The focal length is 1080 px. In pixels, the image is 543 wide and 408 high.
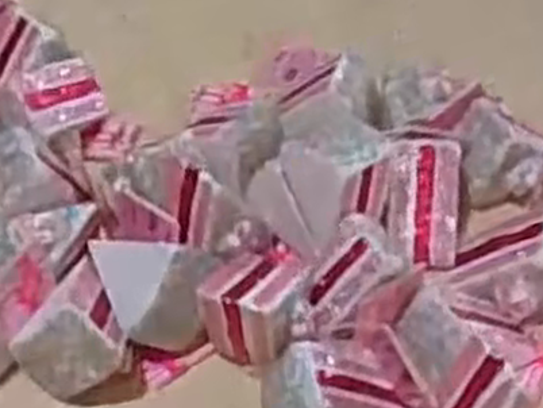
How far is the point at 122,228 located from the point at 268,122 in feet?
0.421

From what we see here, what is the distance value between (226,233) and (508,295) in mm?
191

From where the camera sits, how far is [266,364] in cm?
68.2

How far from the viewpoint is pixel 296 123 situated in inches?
31.10

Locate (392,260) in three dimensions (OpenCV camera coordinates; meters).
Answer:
(0.077, 0.036, 0.689)

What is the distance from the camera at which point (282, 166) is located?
2.405 ft

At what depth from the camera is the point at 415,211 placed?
2.476 feet

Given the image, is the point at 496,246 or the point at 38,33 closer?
the point at 496,246

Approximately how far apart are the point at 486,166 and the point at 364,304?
16.4 cm

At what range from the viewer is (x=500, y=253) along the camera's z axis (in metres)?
0.713

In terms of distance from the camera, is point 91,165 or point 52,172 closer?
point 52,172

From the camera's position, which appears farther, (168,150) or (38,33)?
(38,33)

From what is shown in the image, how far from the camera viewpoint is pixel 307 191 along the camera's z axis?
0.723 m

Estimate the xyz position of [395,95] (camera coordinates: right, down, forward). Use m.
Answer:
(0.091, -0.079, 0.795)

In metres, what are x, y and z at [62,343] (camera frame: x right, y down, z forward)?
(-0.127, 0.085, 0.662)

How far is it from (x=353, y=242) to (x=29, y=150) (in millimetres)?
227

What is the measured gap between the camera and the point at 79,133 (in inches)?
32.90

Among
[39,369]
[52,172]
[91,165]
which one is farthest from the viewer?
[91,165]

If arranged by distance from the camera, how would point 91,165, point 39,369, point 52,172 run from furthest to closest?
1. point 91,165
2. point 52,172
3. point 39,369

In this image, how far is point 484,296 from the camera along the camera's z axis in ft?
2.339

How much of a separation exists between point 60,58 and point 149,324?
10.43 inches

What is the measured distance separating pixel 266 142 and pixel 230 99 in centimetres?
9.3

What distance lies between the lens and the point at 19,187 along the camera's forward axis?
2.429 feet
